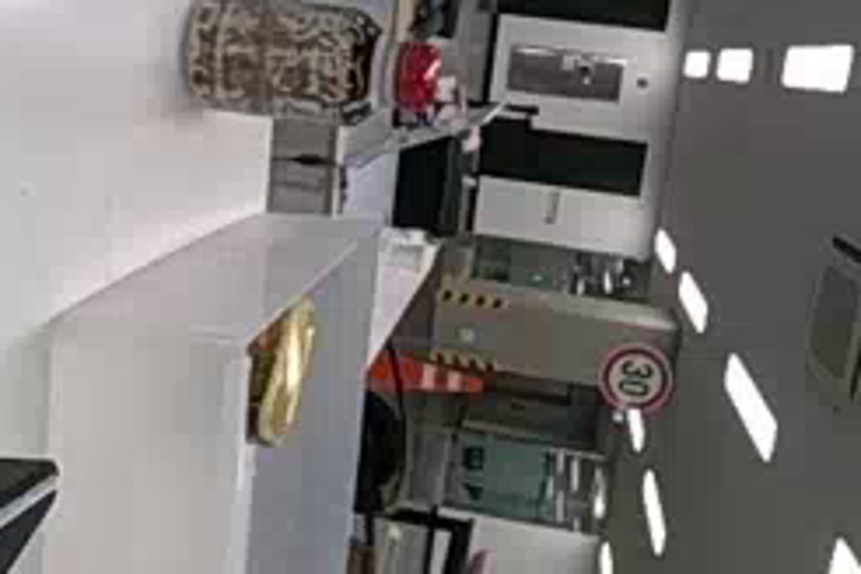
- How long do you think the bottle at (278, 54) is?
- Around 10cm.
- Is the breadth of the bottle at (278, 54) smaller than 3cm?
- No.
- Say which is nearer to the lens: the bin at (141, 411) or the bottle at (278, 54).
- The bin.
